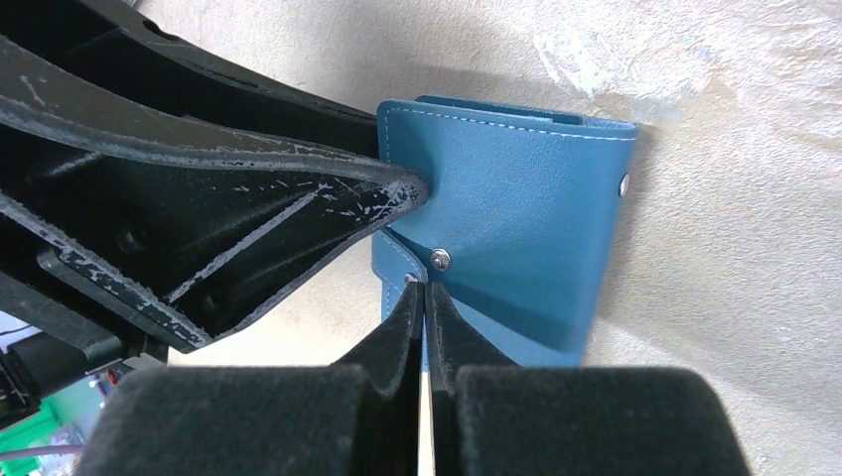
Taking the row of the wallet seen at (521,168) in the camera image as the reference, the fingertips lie below it.
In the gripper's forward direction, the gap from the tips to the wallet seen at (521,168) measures 0.012m.
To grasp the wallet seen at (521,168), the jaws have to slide right.
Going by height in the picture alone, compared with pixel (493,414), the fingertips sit higher.
